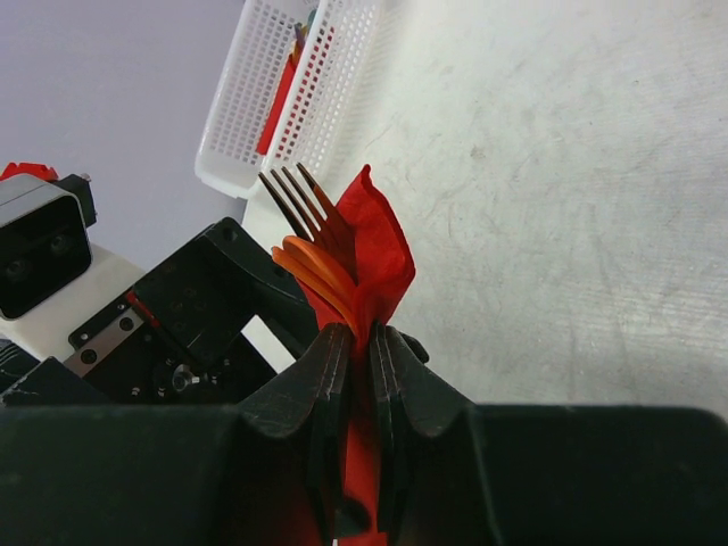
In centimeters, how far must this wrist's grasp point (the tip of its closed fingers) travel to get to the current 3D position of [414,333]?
30.6

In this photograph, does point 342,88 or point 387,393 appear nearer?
point 387,393

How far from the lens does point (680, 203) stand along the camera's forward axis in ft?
0.97

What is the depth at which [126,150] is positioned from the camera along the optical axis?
0.69 m

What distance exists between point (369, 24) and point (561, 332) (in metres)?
0.49

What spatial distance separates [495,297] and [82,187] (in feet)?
1.03

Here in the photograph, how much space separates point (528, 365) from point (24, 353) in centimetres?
32.7

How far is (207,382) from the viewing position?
8.24 inches

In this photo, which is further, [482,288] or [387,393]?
[482,288]

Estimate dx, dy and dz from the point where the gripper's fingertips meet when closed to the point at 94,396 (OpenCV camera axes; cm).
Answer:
(-9.0, 2.5, 0.6)

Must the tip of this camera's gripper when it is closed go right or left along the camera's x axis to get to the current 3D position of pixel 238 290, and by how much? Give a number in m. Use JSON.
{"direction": "left", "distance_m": 0.059}

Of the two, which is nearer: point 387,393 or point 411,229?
point 387,393

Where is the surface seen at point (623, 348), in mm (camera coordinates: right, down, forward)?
(179, 53, 303)

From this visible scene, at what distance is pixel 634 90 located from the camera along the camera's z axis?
1.094 ft

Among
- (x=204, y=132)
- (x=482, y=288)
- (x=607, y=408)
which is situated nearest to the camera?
(x=607, y=408)

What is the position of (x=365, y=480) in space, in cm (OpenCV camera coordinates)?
(0.1, 6.5, 13.8)

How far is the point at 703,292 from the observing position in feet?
0.91

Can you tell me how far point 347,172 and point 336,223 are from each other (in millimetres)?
461

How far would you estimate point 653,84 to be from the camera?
324mm

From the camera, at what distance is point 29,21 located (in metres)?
0.60

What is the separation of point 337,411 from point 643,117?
352 millimetres

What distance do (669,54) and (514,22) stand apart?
0.16 meters

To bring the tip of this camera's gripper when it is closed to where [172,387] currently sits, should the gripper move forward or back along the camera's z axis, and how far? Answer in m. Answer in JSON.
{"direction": "forward", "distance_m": 0.053}

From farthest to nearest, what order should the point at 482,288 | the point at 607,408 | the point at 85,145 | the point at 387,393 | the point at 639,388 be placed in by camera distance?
the point at 85,145
the point at 482,288
the point at 639,388
the point at 387,393
the point at 607,408

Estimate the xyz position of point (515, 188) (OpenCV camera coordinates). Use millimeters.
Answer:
(136, -73, 394)

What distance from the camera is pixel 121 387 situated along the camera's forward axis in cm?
18.8

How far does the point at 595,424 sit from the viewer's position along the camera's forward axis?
3.2cm
